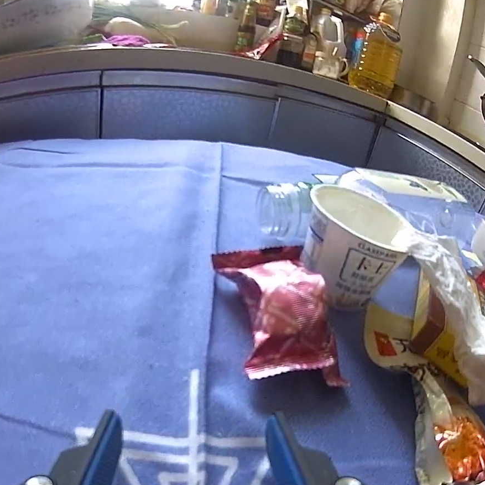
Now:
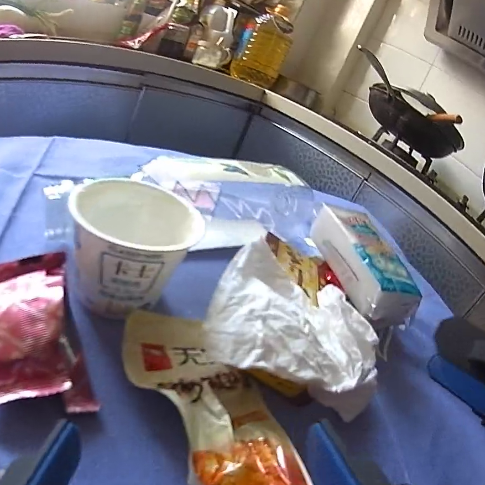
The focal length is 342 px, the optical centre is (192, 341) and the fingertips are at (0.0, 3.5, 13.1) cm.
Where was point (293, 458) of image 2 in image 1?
out of view
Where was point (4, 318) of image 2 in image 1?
[274, 298]
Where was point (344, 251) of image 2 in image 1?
out of view
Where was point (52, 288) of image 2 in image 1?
[312, 275]
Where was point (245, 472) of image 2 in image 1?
[462, 440]
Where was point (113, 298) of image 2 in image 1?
[347, 291]
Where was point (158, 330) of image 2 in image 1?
[382, 322]
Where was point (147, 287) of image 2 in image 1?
[377, 283]
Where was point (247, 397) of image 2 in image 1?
[449, 384]
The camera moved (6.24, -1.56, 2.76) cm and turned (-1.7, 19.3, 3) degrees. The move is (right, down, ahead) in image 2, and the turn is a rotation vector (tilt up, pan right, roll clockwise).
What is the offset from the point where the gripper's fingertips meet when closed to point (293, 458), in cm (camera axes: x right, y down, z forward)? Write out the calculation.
In image 1: out of view, so can't triangulate
Depth by eye: about 14.6 cm
Right of the camera: about 4.7 cm
Down from the camera: about 5.4 cm
From the fingertips = (right, down, depth) - fingertips = (4.7, 5.4, 14.6) - (0.0, 3.5, 13.1) = (4.7, 1.9, 1.5) cm
Is that point where the fingertips would close? no
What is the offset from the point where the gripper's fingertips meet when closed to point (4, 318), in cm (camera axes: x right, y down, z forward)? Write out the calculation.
In image 1: (274, 298)
Lens distortion: too large to triangulate
Depth by eye: about 12.7 cm
Right of the camera: about -7.8 cm
Down from the camera: about -1.0 cm
From the fingertips = (right, down, depth) - fingertips = (-7.8, -1.0, 12.7) - (0.0, 3.5, 13.1) = (-7.8, -4.5, -0.4) cm
Is that point where the fingertips would close? no
